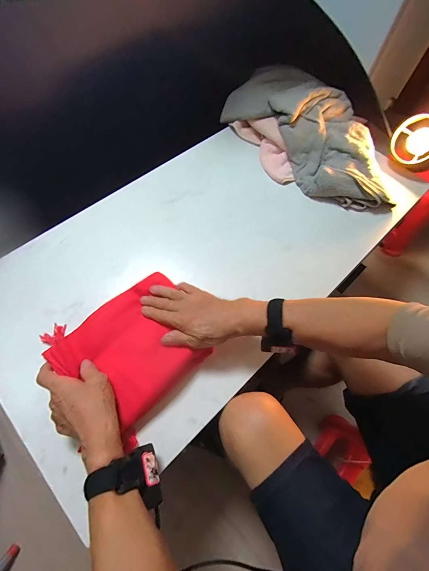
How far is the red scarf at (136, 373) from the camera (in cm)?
45.6
